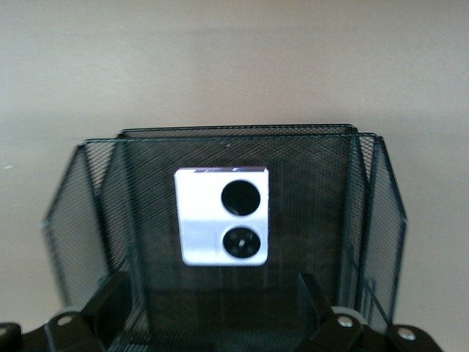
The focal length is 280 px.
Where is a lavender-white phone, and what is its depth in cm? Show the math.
Pixel: (224, 215)
Endpoints: (178, 217), (268, 217)
Apparent span = 268 - 178 = 90 px
Actual span ~ 7.4 cm
Depth = focal length * actual span / apparent span = 280 * 7.4 / 90 = 23.0 cm
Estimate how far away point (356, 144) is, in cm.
28.1
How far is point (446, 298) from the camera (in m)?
0.334
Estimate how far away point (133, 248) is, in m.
0.331
